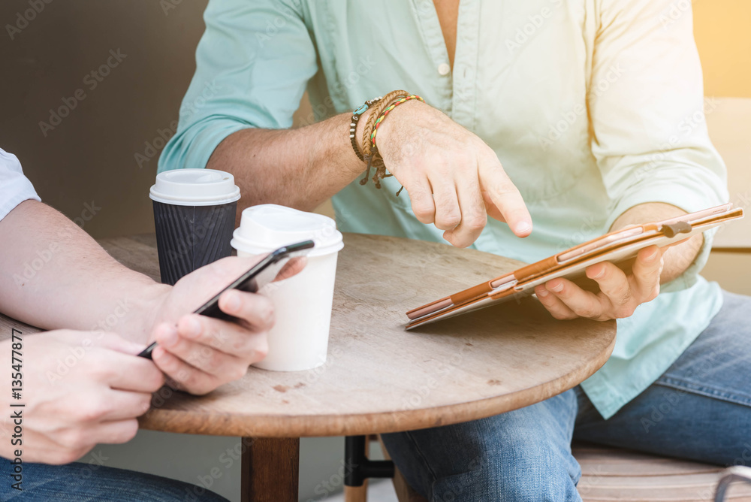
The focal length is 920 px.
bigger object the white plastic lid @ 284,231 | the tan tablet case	the tan tablet case
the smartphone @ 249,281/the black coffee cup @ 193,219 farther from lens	the black coffee cup
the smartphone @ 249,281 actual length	14 centimeters
